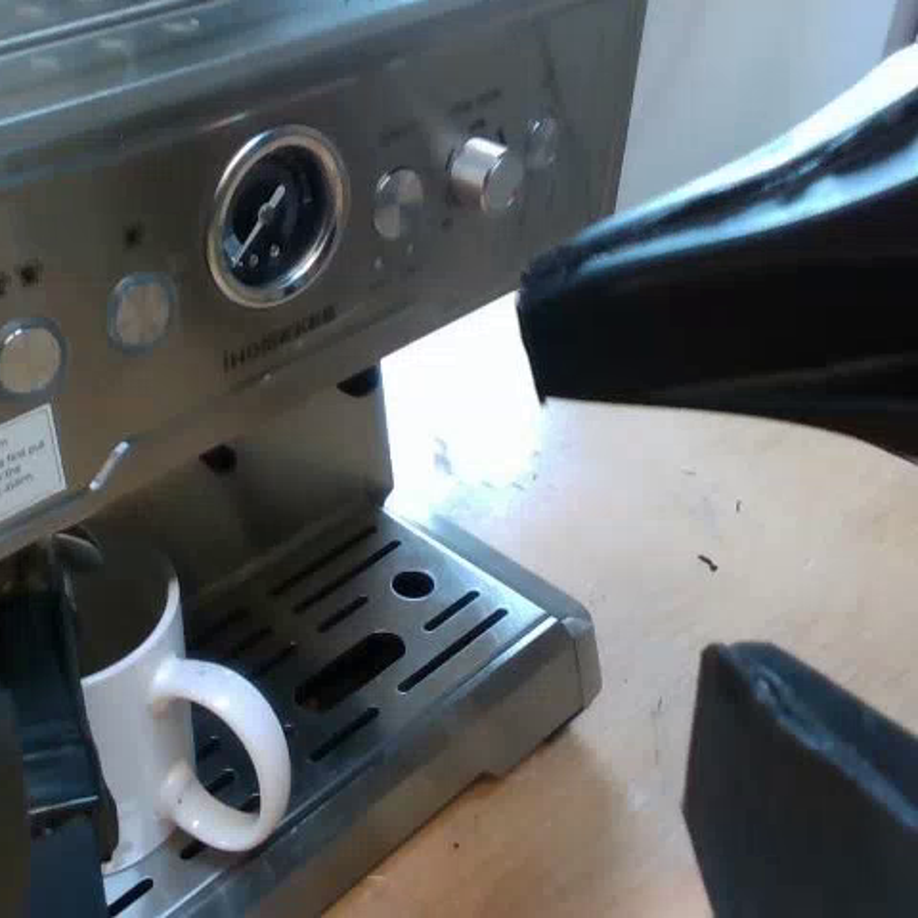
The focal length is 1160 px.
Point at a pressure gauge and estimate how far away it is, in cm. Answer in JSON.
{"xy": [272, 215], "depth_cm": 28.3}
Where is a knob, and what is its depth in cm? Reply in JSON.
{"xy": [482, 173], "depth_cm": 31.6}
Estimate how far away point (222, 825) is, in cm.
38.8
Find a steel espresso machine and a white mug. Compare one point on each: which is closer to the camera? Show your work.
Steel espresso machine: at (77, 211), depth: about 23.9 cm
White mug: at (144, 720), depth: about 36.2 cm
Depths: 23.9 < 36.2
Closer to the camera: steel espresso machine
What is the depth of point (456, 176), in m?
0.319
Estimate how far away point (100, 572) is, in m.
0.371
